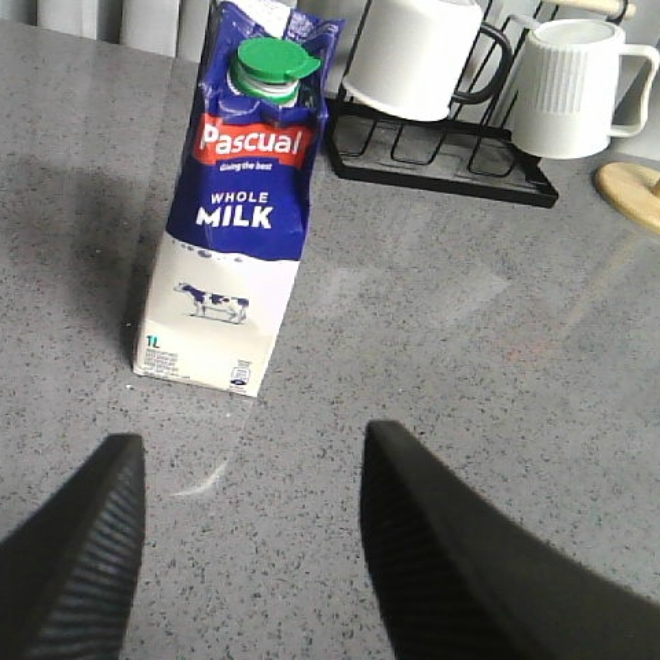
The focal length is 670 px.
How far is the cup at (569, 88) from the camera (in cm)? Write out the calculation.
Physical size ≈ 11.3 cm
Endpoints: (516, 76), (646, 106)
Size in the image = √((646 − 516)² + (106 − 76)²) = 133 px
Depth = focal length × physical size / size in the image = 670 × 11.3 / 133 = 56.9 cm
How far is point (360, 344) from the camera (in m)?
0.455
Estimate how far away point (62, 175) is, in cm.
51.0
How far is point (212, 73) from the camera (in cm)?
28.0
